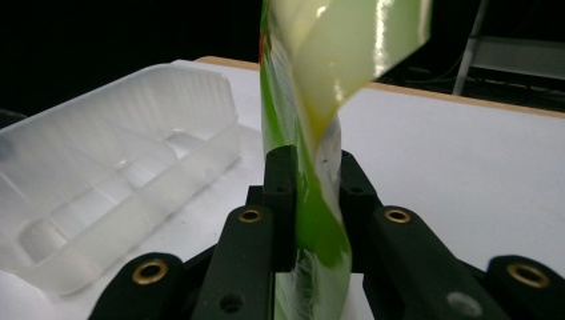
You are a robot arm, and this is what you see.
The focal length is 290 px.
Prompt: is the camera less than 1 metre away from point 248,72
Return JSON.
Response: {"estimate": true}

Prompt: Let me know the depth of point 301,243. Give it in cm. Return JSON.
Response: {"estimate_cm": 8.0}

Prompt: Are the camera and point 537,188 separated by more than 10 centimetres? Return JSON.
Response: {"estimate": true}

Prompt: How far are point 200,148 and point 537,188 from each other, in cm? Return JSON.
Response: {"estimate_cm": 30.5}

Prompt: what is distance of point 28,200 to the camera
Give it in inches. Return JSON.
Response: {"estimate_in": 11.1}

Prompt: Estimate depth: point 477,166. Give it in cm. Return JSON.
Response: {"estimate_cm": 28.3}

